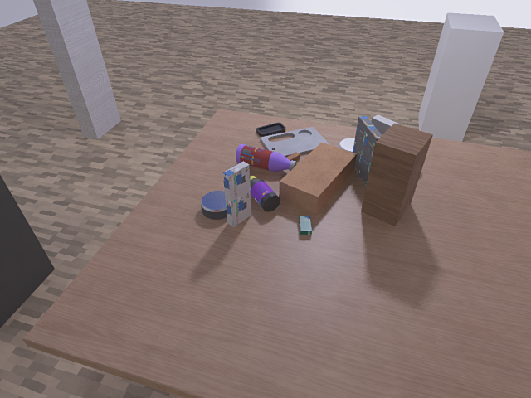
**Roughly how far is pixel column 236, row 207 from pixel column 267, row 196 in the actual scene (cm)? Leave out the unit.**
9.3

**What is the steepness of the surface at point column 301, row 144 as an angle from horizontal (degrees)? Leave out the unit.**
0

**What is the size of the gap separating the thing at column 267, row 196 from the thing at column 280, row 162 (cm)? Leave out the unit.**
6.6

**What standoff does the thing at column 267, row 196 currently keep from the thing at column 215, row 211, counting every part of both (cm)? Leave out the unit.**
5.2

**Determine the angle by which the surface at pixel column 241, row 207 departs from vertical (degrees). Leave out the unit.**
0

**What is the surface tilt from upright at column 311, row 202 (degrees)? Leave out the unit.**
0

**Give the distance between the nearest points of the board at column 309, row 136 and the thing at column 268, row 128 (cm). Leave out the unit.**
0.9

